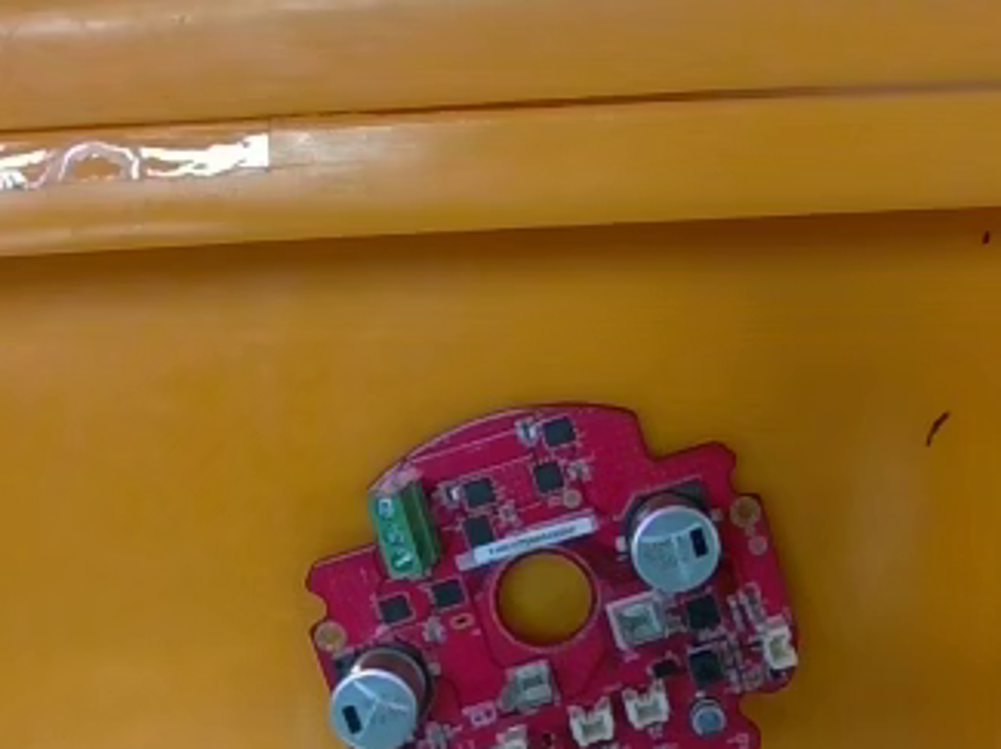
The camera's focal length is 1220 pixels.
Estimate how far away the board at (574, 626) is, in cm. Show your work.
Real span: about 8.8 cm
Edge pixels: (331, 687), (782, 574)
Span in the image = sqrt((782 - 331)^2 + (687 - 574)^2) = 465 px
Depth = focal length * real span / span in the image = 1220 * 8.8 / 465 = 23.1 cm
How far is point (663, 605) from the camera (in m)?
0.24
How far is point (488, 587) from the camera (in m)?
0.23
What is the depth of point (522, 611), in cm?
23.9
